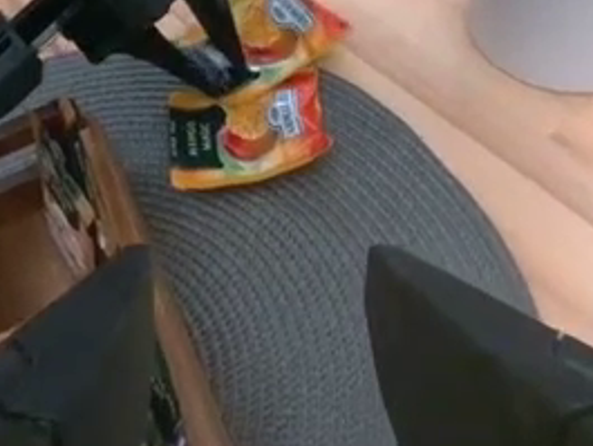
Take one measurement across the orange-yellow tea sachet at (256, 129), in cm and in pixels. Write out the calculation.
Actual size ≈ 7.2 cm
Endpoints: (171, 145), (323, 118)
Size in pixels = √((323 - 171)² + (145 - 118)²) = 154 px
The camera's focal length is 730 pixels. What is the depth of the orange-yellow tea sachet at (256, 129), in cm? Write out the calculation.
Distance from the camera = focal length · actual size / size in pixels = 730 · 7.2 / 154 = 34.1 cm
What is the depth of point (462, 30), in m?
0.356
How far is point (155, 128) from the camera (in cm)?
36.3
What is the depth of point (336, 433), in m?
0.268
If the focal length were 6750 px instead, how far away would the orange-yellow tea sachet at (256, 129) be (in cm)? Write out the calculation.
Distance from the camera = focal length · actual size / size in pixels = 6750 · 7.2 / 154 = 315.6 cm
